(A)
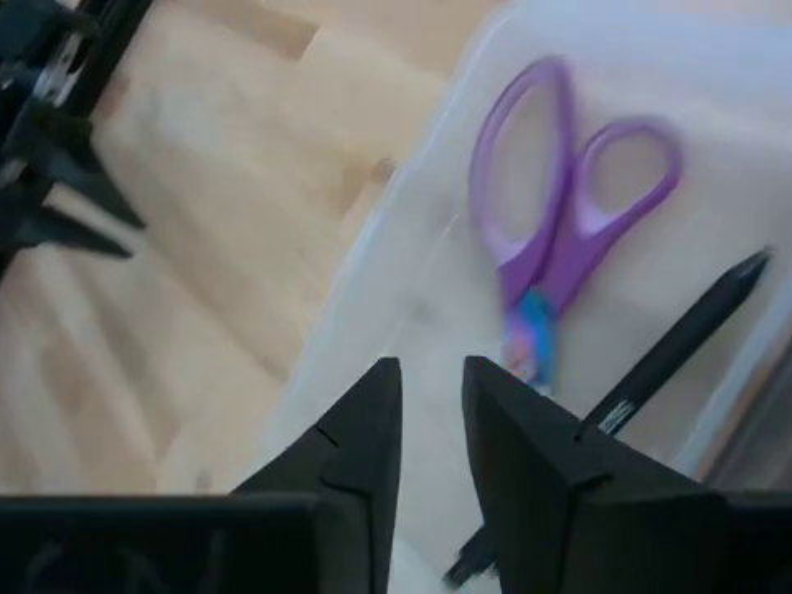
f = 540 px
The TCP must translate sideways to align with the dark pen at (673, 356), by 8 cm right.
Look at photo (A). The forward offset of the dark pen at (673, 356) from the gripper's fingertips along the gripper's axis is 6 cm.
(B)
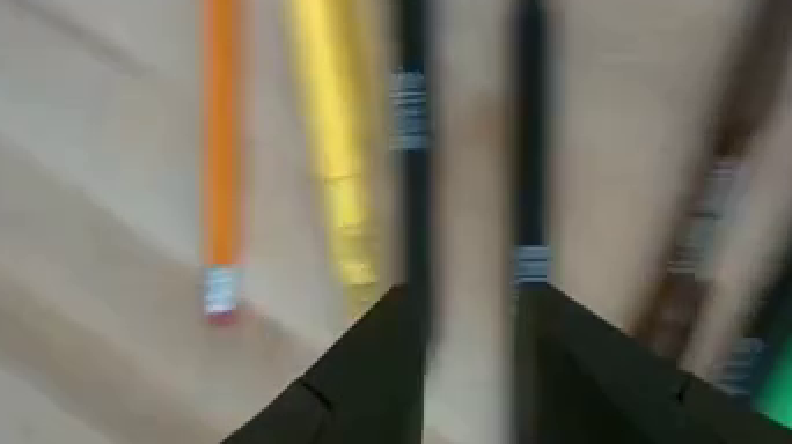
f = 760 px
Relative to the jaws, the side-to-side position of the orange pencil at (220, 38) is 6 cm left.
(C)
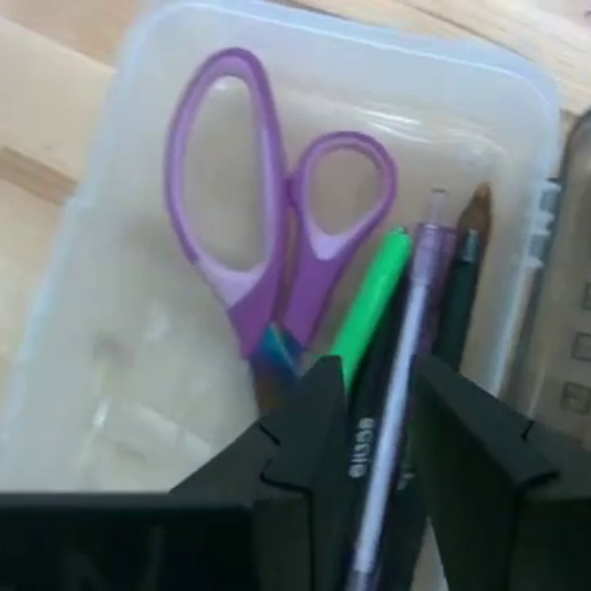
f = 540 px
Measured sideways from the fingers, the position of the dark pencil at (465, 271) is 3 cm right.
